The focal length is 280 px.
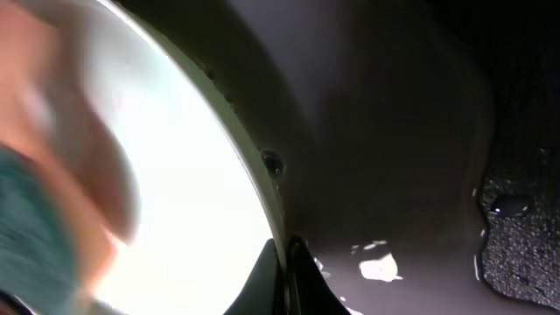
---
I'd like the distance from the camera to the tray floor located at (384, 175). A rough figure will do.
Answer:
82 millimetres
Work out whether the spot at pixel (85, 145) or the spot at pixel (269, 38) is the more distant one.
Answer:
the spot at pixel (85, 145)
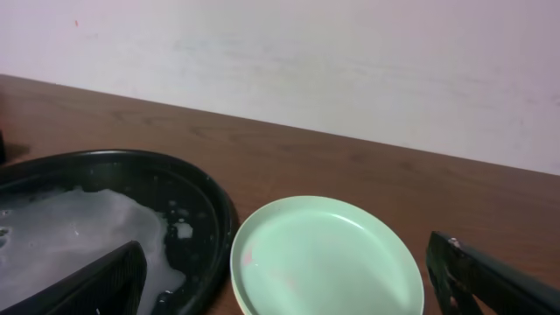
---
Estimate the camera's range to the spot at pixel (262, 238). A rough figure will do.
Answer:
316 millimetres
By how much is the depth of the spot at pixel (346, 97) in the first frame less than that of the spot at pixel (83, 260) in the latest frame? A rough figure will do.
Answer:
208 millimetres
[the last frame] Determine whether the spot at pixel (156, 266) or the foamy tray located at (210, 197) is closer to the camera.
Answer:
the spot at pixel (156, 266)
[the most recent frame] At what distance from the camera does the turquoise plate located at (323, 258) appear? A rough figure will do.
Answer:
305 millimetres
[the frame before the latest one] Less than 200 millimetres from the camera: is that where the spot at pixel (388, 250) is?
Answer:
yes
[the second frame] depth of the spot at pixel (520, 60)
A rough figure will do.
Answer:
479 millimetres
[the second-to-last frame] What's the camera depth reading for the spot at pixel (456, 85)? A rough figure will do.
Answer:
67 millimetres
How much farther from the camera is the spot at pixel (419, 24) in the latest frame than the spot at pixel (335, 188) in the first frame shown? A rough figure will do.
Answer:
407 millimetres
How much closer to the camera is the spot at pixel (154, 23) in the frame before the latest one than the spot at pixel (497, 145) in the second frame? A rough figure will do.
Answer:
458 millimetres
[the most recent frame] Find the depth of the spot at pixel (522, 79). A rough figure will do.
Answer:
489 millimetres
